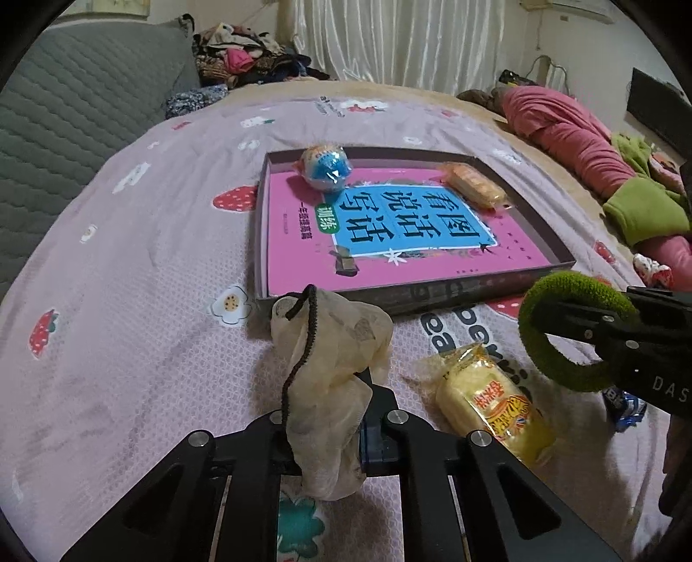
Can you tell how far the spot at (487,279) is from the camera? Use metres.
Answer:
I'd say 0.179 m.
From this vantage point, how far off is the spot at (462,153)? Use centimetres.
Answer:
I'd estimate 38.6 cm.
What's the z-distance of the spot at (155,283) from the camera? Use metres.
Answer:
Looks like 0.183 m.
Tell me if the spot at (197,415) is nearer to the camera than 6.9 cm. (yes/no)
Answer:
No.
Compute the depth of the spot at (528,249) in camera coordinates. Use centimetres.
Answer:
Its depth is about 24.0 cm.
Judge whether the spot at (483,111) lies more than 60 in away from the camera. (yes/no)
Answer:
No.
